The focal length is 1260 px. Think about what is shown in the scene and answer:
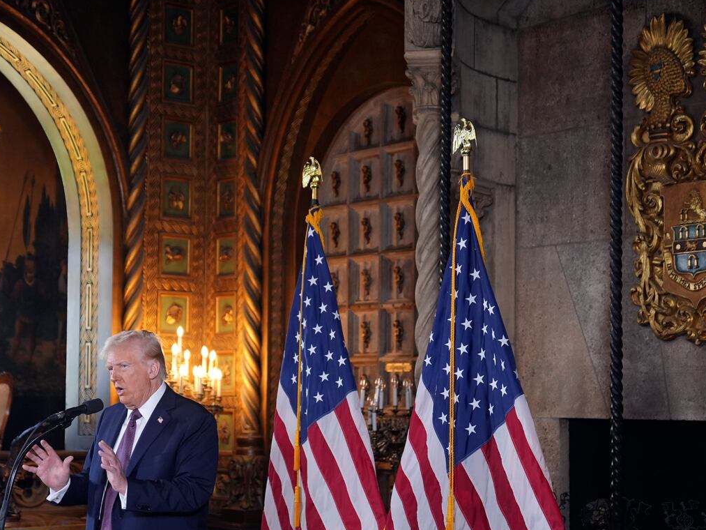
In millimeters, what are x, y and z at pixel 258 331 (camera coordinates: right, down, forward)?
(-682, 479, 9010)

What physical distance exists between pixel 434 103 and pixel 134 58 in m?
3.64

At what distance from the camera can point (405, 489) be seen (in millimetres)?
5203

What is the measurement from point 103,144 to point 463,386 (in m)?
4.81

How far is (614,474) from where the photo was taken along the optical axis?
5475mm

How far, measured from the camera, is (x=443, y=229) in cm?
611

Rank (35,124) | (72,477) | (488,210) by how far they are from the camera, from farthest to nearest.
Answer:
(35,124) > (488,210) > (72,477)

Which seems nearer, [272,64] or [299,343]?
[299,343]

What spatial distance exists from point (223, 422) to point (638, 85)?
13.1ft

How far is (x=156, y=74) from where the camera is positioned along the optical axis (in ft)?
30.6

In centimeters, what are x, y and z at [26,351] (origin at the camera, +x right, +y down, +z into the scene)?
(-332, 87, 1261)

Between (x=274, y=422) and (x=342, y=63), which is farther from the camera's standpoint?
(x=342, y=63)

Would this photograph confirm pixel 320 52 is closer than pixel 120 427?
No

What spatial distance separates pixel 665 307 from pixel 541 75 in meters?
1.53

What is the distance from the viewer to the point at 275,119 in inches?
354

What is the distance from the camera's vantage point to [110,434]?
4606mm

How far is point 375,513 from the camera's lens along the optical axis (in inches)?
223

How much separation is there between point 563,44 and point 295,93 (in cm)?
239

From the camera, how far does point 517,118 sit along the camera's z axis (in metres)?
7.16

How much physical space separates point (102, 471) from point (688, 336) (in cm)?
321

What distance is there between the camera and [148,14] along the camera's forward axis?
933 centimetres

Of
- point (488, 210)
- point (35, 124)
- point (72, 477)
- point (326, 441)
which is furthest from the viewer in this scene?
point (35, 124)

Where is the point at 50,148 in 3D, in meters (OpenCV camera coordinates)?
(-3.20, -1.23, 13.20)
